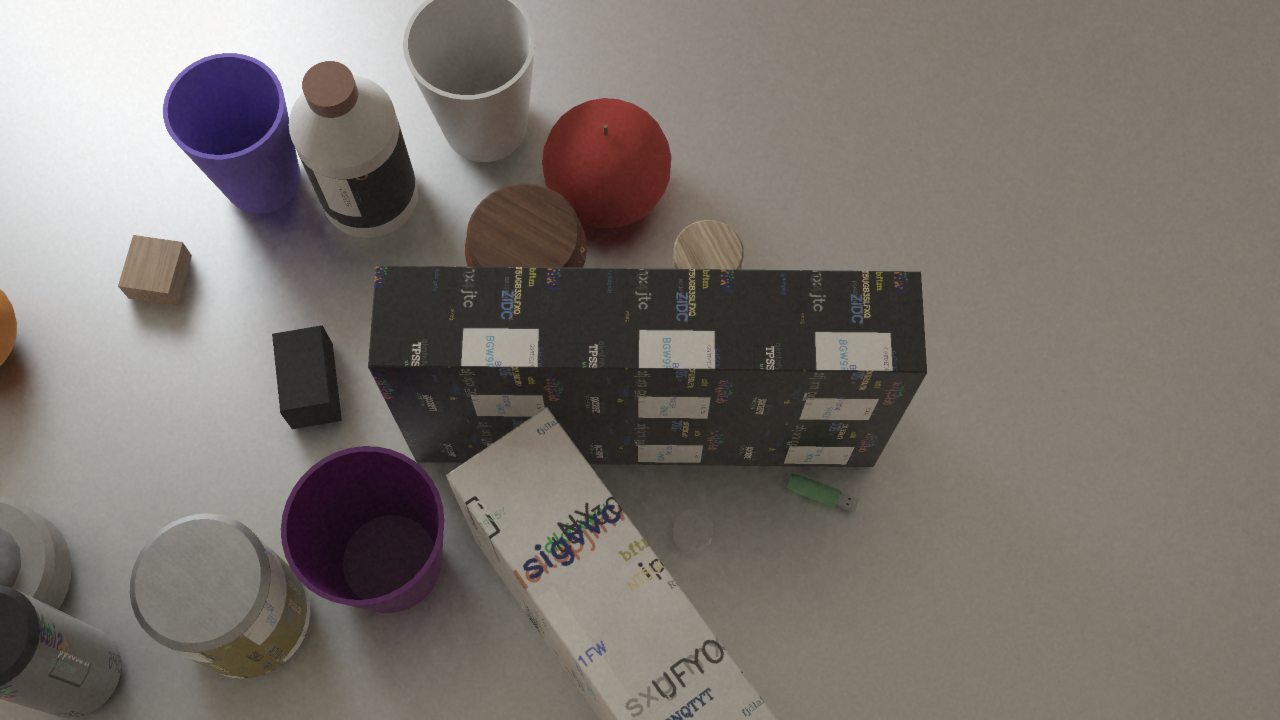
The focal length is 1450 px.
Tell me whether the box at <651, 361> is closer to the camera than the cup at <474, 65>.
Yes.
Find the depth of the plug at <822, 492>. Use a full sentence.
By my estimate, the plug at <822, 492> is 34.8 inches from the camera.
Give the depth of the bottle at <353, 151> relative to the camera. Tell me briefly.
The bottle at <353, 151> is at a depth of 33.7 inches.
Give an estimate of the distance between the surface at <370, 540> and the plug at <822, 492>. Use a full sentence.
A string stretched from the surface at <370, 540> to the plug at <822, 492> would measure 10.9 inches.
